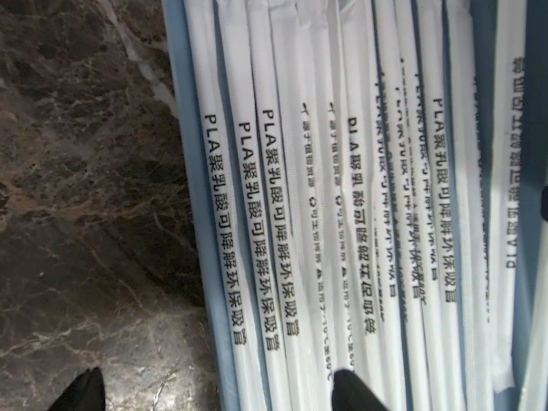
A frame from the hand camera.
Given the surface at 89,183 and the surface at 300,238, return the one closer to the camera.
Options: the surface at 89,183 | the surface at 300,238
the surface at 89,183
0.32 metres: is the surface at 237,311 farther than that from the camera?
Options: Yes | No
No
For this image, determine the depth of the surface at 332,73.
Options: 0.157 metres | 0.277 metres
0.157 metres
